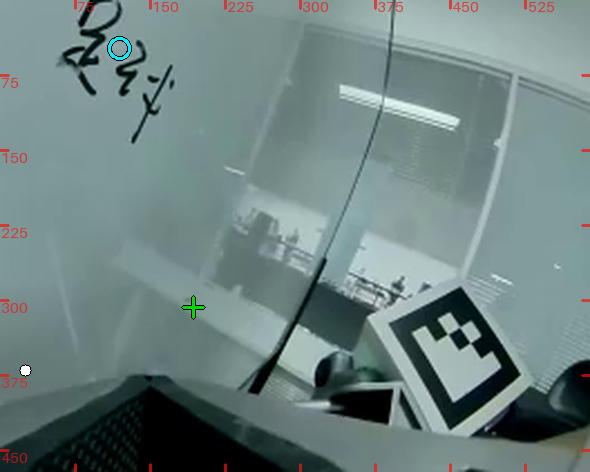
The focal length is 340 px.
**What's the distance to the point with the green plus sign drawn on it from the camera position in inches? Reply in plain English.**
Approximately 8.6 inches.

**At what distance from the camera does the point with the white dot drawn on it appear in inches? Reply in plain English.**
Maybe 3.4 inches.

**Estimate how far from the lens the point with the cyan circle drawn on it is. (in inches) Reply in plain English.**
3.0 inches, roughly.

